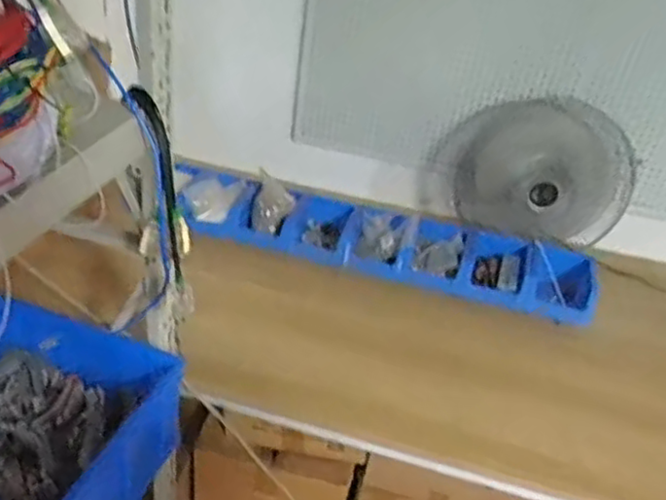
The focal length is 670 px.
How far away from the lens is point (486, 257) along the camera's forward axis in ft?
4.75

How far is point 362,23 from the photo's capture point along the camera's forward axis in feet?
5.12

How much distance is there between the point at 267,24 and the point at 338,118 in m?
0.27

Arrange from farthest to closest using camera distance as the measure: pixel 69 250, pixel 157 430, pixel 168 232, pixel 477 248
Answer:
pixel 477 248
pixel 69 250
pixel 157 430
pixel 168 232

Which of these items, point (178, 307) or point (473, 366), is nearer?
point (178, 307)

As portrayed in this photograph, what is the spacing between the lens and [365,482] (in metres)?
1.56

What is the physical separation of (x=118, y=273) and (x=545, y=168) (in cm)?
91.5

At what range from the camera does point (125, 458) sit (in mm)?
906

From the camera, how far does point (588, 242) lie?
1764mm

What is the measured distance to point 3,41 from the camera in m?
0.56

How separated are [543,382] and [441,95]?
65.9cm

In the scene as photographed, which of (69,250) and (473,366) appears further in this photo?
(473,366)

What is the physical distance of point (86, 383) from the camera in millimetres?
1028

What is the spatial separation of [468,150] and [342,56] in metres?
0.36

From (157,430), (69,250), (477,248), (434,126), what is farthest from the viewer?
(434,126)

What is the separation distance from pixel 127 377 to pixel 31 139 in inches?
20.21

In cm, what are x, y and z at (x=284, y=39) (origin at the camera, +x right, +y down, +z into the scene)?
(-12.2, -48.1, 165.3)

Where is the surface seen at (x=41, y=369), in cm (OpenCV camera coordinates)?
(-47.3, 19.3, 103.2)

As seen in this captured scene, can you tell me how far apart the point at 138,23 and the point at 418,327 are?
35.39 inches

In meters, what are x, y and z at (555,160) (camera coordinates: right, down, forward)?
(0.459, -0.175, 1.499)

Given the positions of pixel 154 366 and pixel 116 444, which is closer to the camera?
pixel 116 444

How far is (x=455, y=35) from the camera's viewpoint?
1.46 m

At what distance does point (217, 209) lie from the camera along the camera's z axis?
59.11 inches
